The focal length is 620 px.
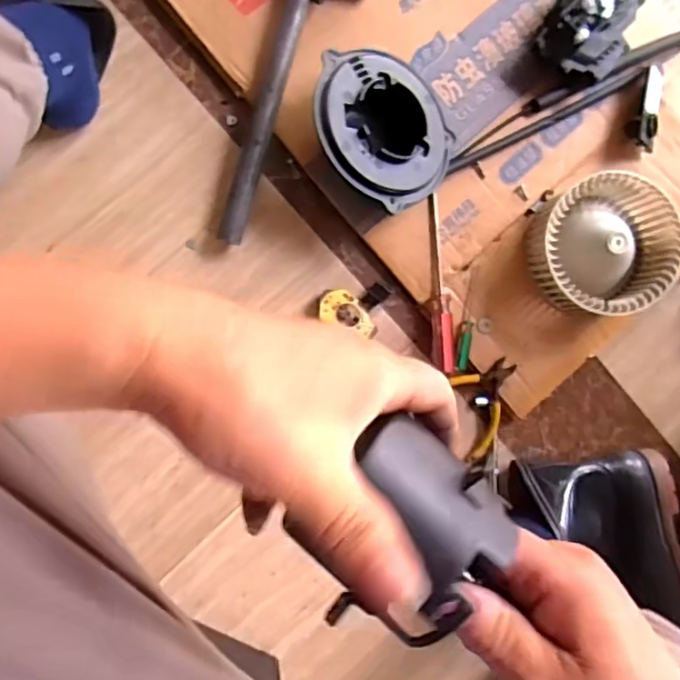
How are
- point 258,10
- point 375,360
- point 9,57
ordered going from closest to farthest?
point 375,360 → point 9,57 → point 258,10

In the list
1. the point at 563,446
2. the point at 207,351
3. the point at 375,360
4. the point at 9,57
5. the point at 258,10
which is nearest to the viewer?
the point at 207,351

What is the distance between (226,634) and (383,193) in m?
0.501

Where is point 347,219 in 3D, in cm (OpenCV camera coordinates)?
(0.8, -13.2, 67.5)

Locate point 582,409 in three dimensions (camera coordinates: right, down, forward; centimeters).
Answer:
(28.7, 8.2, 73.1)

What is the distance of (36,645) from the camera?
0.259m

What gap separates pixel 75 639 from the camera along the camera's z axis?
267 millimetres

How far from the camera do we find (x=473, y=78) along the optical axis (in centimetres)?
68.0

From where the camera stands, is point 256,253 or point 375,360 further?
point 256,253

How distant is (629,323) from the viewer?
2.343 ft

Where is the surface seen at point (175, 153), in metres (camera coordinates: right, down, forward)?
(-0.172, -0.194, 0.642)

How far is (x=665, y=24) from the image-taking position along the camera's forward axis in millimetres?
687

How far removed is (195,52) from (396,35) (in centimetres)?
21.5

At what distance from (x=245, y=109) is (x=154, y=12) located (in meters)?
0.135

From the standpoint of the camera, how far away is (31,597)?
257 mm

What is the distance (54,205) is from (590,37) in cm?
57.9

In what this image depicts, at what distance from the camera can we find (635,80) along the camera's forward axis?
2.236 ft

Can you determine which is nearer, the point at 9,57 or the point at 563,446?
the point at 9,57

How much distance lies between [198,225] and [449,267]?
0.275 metres

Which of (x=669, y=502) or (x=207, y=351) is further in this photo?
(x=669, y=502)

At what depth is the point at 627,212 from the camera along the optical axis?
27.24 inches

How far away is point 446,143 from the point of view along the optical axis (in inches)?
25.35

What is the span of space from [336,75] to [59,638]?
51.0 centimetres
